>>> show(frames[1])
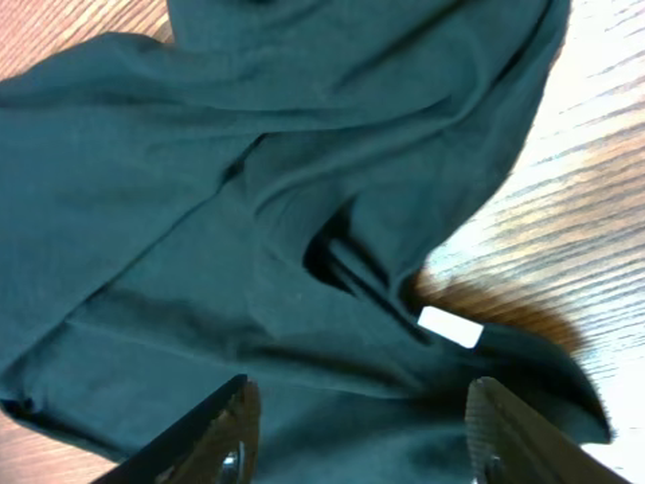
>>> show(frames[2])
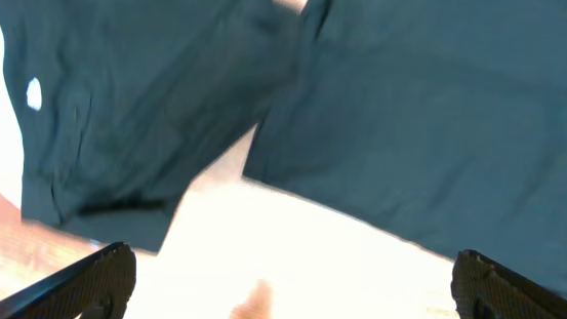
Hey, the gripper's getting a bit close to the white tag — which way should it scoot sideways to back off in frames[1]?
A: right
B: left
B: left
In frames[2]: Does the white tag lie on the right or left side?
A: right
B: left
B: left
